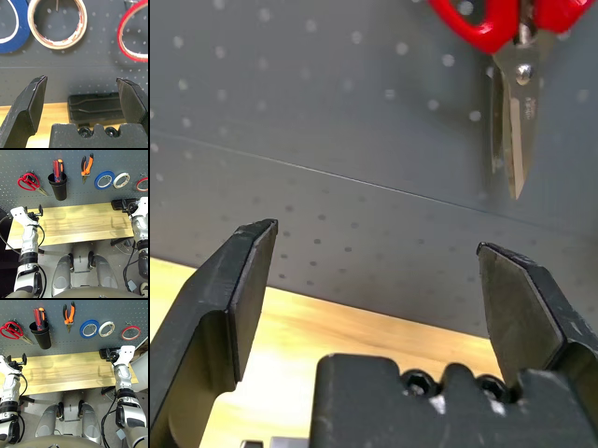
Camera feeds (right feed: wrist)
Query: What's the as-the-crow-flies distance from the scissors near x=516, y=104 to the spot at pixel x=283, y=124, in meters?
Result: I get 0.128 meters.
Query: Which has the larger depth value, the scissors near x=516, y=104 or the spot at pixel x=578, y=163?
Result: The spot at pixel x=578, y=163 sits farther back.
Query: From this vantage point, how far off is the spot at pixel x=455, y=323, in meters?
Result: 0.319 meters from the camera.
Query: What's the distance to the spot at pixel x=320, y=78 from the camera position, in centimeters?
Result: Estimated at 19.7 centimeters.
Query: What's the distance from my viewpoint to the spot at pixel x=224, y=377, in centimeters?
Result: Somewhere near 8.2 centimeters.
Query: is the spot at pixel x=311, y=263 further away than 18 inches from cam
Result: no
